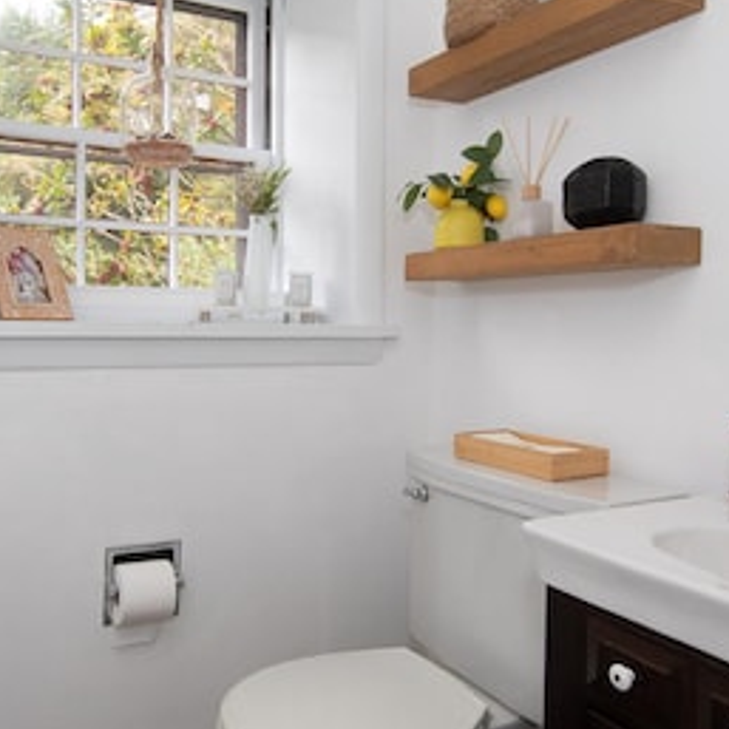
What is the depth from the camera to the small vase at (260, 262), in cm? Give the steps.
Edges: (260, 215), (260, 312)
True span across the view ≈ 25.7 cm
Span in the image = 312 - 215 = 97 px
Focal length ≈ 770 px
Depth = focal length * true span / span in the image = 770 * 25.7 / 97 = 204.0 cm
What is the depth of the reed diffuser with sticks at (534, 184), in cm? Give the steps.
Edges: (548, 120), (530, 237)
True span across the view ≈ 25.3 cm
Span in the image = sqrt((548 - 530)^2 + (237 - 120)^2) = 118 px
Depth = focal length * true span / span in the image = 770 * 25.3 / 118 = 165.1 cm
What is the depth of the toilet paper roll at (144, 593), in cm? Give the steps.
Edges: (144, 559), (144, 625)
True span across the view ≈ 13.6 cm
Span in the image = 625 - 559 = 66 px
Depth = focal length * true span / span in the image = 770 * 13.6 / 66 = 158.7 cm
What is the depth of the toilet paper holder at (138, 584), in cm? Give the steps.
Edges: (142, 544), (142, 625)
True span across the view ≈ 17.5 cm
Span in the image = 625 - 544 = 81 px
Depth = focal length * true span / span in the image = 770 * 17.5 / 81 = 166.4 cm
